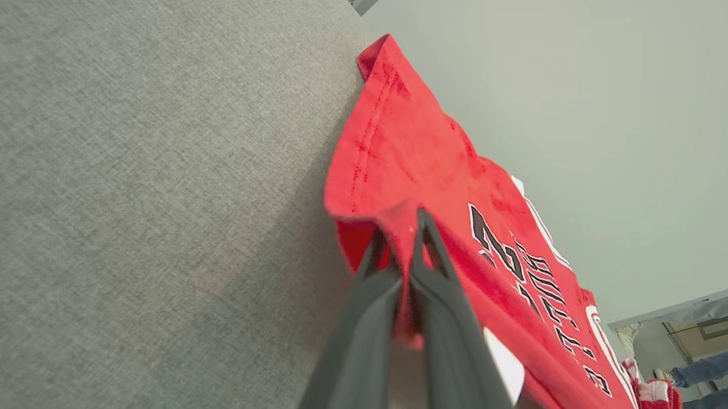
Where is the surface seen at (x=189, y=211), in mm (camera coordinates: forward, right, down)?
(146, -64, 2)

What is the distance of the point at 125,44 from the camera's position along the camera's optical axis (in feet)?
0.514

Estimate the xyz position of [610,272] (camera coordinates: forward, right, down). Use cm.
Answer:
(77.3, 52.5, 14.5)

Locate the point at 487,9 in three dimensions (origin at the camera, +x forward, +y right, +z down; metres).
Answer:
(0.602, 0.201, -0.318)

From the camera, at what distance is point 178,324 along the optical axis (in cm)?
13.0

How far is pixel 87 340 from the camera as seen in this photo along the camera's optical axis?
114 mm

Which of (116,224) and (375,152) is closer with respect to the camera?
(116,224)

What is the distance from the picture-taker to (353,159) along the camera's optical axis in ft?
0.662

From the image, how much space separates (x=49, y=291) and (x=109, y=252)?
0.74 inches

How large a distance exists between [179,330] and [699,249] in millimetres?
897

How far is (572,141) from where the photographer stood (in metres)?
0.667

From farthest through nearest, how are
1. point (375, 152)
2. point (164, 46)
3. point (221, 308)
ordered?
point (375, 152) > point (164, 46) > point (221, 308)

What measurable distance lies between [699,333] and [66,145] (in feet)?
9.699

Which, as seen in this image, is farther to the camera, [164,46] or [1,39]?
[164,46]

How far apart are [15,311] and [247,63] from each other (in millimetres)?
142

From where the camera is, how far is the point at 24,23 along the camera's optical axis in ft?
0.440

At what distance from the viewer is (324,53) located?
0.850 feet

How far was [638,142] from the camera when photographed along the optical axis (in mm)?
629

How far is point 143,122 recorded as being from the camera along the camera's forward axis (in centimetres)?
14.8

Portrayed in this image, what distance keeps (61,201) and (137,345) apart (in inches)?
1.99

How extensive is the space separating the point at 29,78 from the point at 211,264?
0.279ft

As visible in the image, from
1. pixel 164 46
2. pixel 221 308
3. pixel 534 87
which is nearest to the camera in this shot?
pixel 221 308
